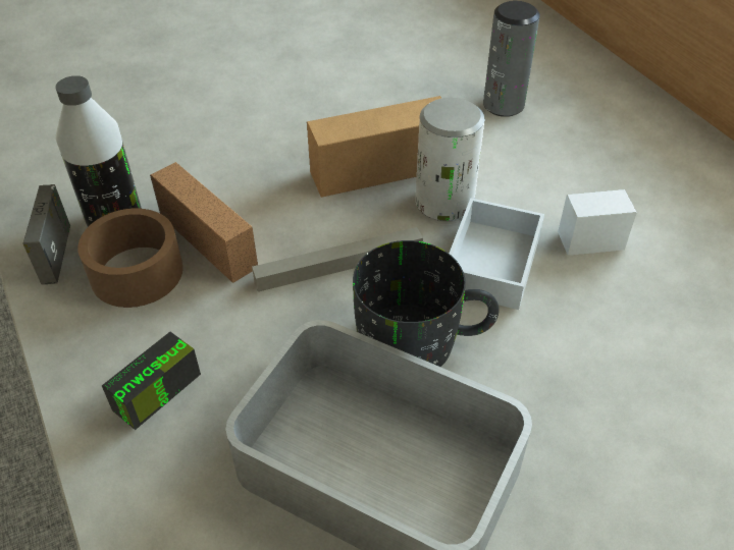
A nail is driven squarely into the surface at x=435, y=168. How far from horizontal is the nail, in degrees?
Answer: roughly 0°
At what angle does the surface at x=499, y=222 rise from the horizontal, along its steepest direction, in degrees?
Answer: roughly 89°
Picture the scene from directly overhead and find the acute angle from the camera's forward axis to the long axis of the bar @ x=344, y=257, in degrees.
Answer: roughly 72°
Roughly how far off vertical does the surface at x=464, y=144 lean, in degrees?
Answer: roughly 0°
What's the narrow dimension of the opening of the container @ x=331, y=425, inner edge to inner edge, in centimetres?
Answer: roughly 13 centimetres
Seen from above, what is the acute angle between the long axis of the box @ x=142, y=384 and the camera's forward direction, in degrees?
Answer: roughly 40°
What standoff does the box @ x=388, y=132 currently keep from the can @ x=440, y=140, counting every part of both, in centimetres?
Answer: roughly 2 centimetres
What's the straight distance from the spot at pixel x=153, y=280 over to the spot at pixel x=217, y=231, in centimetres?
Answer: roughly 8 centimetres
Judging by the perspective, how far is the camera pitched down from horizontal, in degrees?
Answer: roughly 47°
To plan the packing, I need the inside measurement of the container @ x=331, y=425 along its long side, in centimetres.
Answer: roughly 20 centimetres
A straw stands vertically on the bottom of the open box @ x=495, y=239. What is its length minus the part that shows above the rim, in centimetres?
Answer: roughly 3 centimetres
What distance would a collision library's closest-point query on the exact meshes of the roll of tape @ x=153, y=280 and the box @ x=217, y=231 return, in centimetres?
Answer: roughly 2 centimetres
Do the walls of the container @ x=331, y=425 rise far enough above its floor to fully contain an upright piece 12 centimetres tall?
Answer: no
